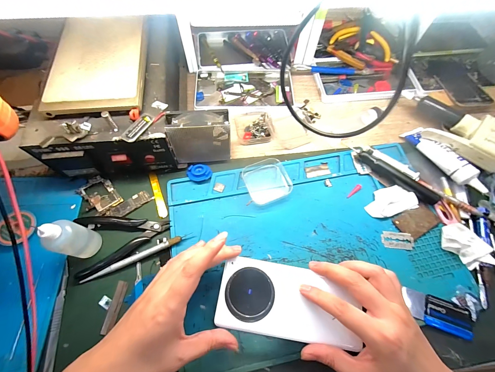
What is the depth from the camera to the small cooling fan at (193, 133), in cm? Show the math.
Edge pixels: (166, 136), (230, 136)
Real size across the view ~ 9.1 cm
Size in the image = 230 - 166 = 64 px
Focal length ~ 230 px
Depth = focal length * real size / size in the image = 230 * 9.1 / 64 = 32.7 cm
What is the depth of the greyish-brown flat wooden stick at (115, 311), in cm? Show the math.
Edge pixels: (123, 280), (105, 335)
Real size across the view ~ 6.9 cm
Size in the image = sqrt((123 - 105)**2 + (335 - 280)**2) = 58 px
Depth = focal length * real size / size in the image = 230 * 6.9 / 58 = 27.4 cm
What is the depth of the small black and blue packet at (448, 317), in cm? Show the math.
Edge pixels: (425, 307), (473, 326)
Real size across the view ~ 6.3 cm
Size in the image = sqrt((473 - 425)**2 + (326 - 307)**2) = 52 px
Depth = focal length * real size / size in the image = 230 * 6.3 / 52 = 27.9 cm
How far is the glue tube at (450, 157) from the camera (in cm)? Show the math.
Edge pixels: (411, 130), (487, 193)
Real size across the view ~ 15.1 cm
Size in the image = sqrt((487 - 411)**2 + (193 - 130)**2) = 99 px
Depth = focal length * real size / size in the image = 230 * 15.1 / 99 = 35.1 cm
